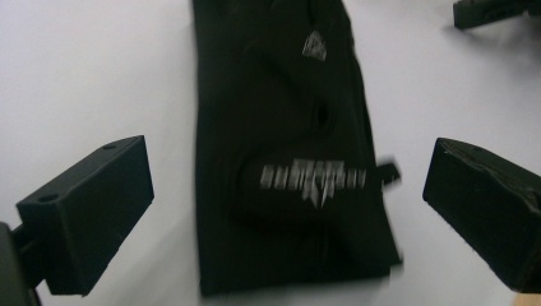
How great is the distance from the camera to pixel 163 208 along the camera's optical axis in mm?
138

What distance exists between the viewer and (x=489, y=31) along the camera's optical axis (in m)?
0.223

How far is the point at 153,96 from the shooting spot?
0.160 m

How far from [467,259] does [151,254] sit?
0.547 ft

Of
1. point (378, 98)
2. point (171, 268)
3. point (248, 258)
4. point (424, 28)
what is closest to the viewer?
point (248, 258)

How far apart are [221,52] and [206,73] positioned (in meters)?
0.014

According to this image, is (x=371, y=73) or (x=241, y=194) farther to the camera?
(x=371, y=73)

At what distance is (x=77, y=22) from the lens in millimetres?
170

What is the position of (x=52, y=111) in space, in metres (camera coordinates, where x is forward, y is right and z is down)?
(0.148, -0.117, -0.022)

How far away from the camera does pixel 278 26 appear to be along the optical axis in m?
0.157

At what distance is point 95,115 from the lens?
15.0 cm

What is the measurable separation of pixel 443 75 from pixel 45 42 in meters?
0.260

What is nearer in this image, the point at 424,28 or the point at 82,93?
the point at 82,93

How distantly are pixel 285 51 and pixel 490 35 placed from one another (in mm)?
188

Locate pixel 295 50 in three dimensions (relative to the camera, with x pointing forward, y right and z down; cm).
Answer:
(15.3, 1.4, -5.7)

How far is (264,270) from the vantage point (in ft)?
0.352

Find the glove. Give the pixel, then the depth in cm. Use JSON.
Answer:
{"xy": [281, 115], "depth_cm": 13.2}

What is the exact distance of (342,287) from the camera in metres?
0.129
